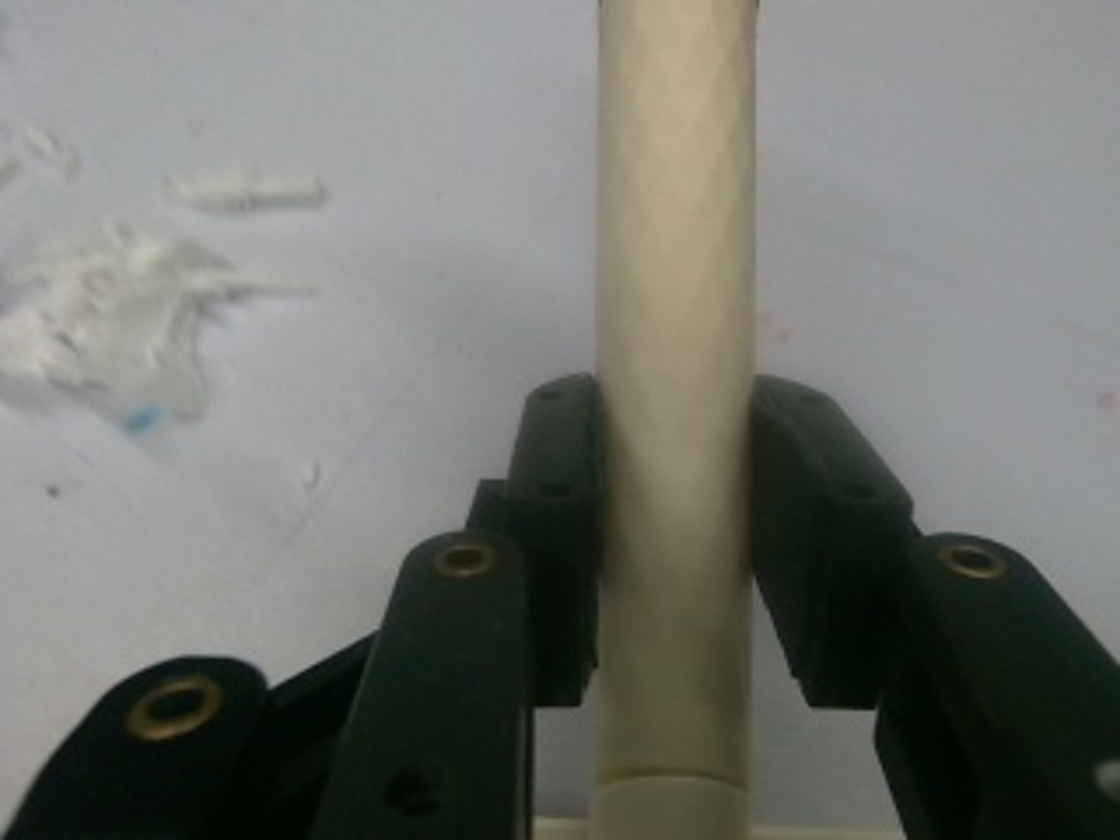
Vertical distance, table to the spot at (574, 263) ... 0cm
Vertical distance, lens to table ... 14cm
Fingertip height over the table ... 4cm
